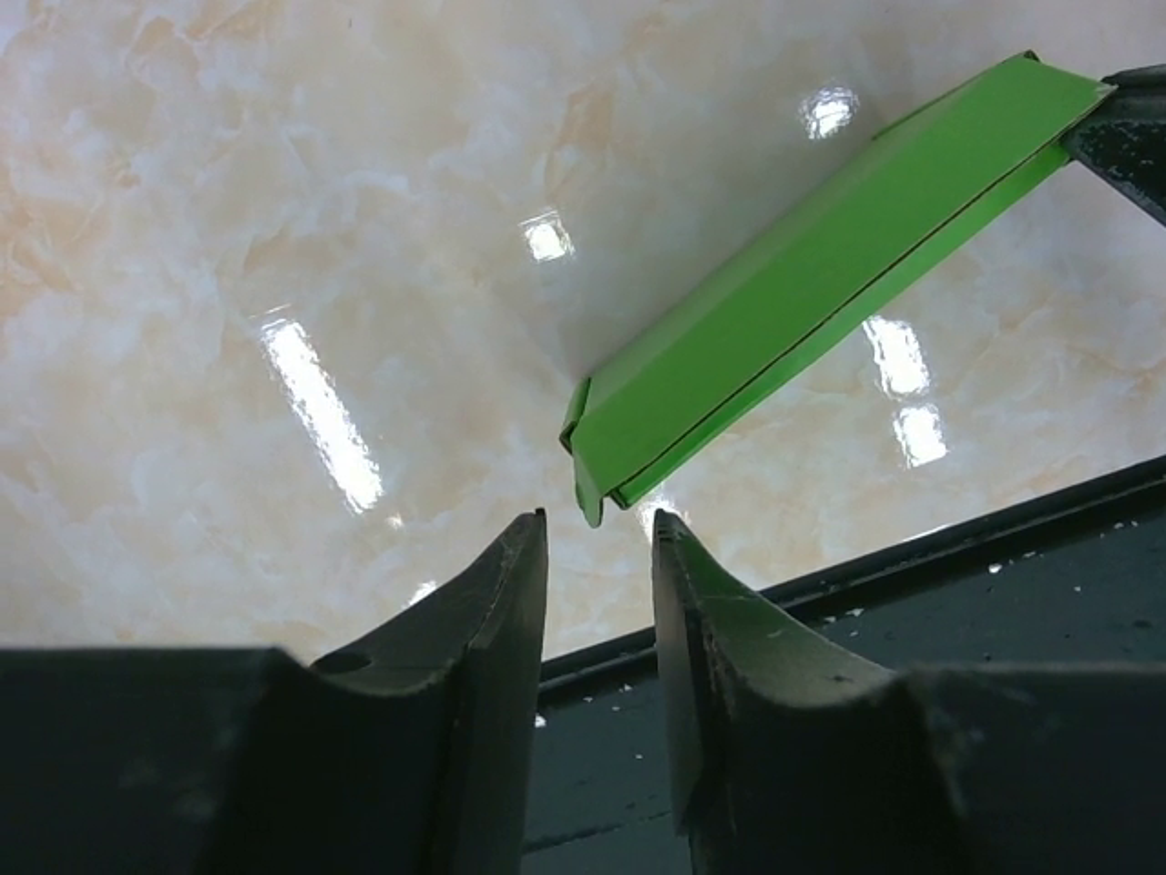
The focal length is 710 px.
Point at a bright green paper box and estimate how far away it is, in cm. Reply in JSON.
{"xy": [970, 154], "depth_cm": 14.3}
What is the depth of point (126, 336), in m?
0.246
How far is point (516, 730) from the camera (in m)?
0.098
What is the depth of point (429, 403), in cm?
25.2
